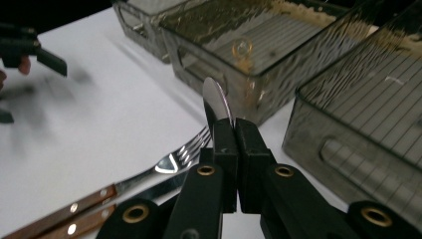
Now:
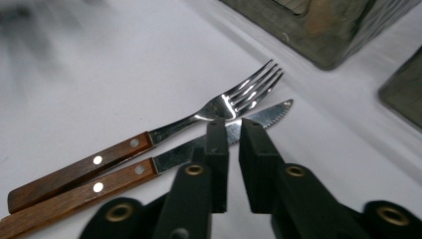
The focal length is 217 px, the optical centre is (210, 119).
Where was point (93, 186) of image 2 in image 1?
[68, 228]
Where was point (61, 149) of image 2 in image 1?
[45, 201]
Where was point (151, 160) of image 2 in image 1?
[115, 205]
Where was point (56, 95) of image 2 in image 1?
[46, 156]
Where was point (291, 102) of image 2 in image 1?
hidden
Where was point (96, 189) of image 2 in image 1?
[70, 231]
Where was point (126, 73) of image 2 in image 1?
[103, 137]
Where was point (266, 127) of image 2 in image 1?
hidden
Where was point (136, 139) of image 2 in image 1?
[105, 189]
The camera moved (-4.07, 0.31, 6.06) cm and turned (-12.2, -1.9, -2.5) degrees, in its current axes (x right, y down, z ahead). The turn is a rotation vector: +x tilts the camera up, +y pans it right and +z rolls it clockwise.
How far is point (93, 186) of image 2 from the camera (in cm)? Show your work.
Same point in image 1: (68, 228)
Lens distortion: small
With the camera's turn undone = (68, 228) rotated by (12.2, 1.9, 2.5) degrees = (85, 168)
Shift in y = 168 − 186 = -18 px
Pixels from centre = 168 − 119 = 49 px
Depth = (focal length × move down − pixels from centre × move ahead) / shift = (217 × 0.31 − 49 × 6.06) / (-18) = (67.27 − 296.94) / (-18) = -229.67 / (-18) = 12.8 cm
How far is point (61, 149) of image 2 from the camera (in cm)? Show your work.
Same point in image 1: (45, 201)
Lens distortion: small
With the camera's turn undone = (45, 201) rotated by (12.2, 1.9, 2.5) degrees = (62, 144)
Shift in y = 144 − 149 = -5 px, too small to triangulate
Estimated depth ≈ 16.3 cm
